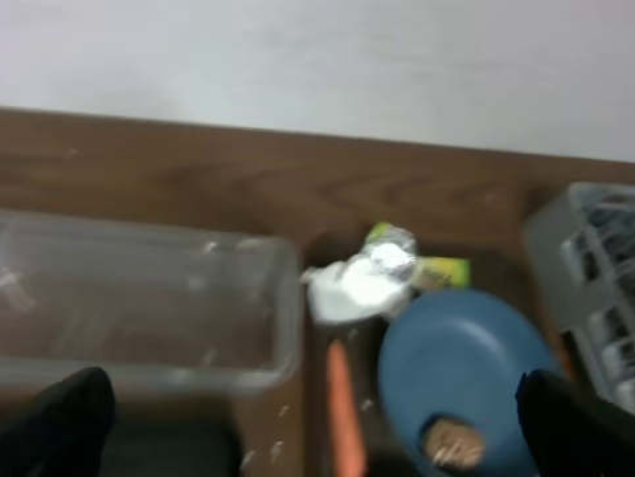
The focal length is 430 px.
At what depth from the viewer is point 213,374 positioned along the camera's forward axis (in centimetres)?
34.7

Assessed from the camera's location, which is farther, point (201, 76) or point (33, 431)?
point (201, 76)

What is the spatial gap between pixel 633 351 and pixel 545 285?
0.423 ft

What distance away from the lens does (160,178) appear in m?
0.542

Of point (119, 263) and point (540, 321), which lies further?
point (540, 321)

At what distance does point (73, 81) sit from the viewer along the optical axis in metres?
0.522

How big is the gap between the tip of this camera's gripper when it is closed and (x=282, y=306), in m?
0.311

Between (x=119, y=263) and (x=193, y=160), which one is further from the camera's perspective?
(x=193, y=160)

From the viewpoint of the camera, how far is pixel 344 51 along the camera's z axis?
51.9 centimetres

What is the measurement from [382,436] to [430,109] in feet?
1.424

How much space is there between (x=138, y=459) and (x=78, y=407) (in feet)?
1.180

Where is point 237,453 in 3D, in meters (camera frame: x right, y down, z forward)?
(-0.075, 0.201, 0.400)

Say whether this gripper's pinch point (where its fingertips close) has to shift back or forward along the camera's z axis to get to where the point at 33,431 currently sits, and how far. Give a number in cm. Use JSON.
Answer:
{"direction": "back", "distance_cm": 2.6}

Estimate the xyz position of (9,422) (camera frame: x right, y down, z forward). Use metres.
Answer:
(-0.048, 0.029, 0.067)

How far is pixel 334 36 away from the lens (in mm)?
500

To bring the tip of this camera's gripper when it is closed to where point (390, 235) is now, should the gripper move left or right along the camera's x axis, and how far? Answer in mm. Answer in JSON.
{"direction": "right", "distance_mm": 86}

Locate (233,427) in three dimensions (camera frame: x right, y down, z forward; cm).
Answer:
(-8.1, 18.1, 41.2)

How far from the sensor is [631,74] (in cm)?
58.8

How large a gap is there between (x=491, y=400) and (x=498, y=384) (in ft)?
0.070

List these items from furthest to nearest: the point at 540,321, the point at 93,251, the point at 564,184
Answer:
the point at 564,184 > the point at 540,321 > the point at 93,251

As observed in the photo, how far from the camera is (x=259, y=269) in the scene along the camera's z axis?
0.442 metres

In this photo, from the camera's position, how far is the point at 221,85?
21.48 inches

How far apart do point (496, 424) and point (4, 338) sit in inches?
20.02

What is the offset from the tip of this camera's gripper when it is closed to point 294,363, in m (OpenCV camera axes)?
(-0.019, 0.071, 0.265)

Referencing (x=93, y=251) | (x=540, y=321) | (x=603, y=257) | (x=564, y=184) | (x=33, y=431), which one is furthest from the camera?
(x=564, y=184)

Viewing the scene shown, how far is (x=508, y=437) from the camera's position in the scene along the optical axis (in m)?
0.454

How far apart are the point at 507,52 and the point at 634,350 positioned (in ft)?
1.240
